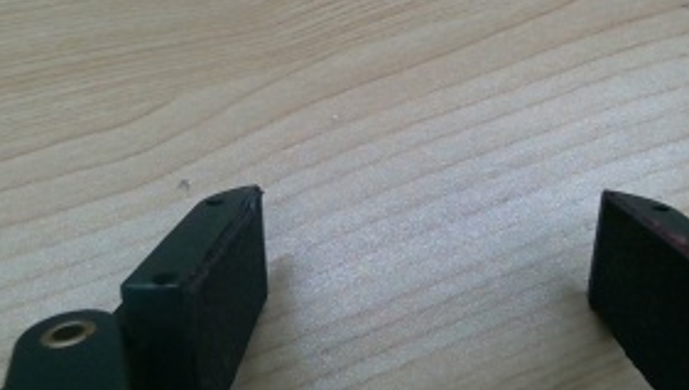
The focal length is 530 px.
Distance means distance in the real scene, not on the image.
d(the spot at column 682, row 356, the spot at column 641, row 35) ... 102 millimeters
farther from camera (the spot at column 253, row 180 vs the spot at column 685, row 273) ... the spot at column 253, row 180
depth to the spot at column 366, row 6 ... 149 millimeters
viewer distance to the spot at column 410, row 278 ... 111 millimeters
viewer distance to the spot at column 682, row 356 ... 68 millimeters
